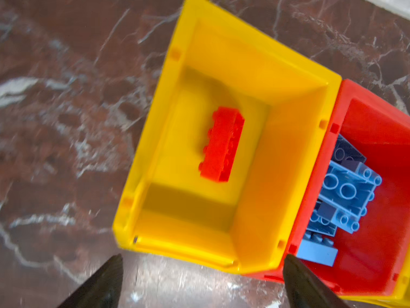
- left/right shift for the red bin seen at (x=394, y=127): right: 16 cm
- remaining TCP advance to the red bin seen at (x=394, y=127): 9 cm
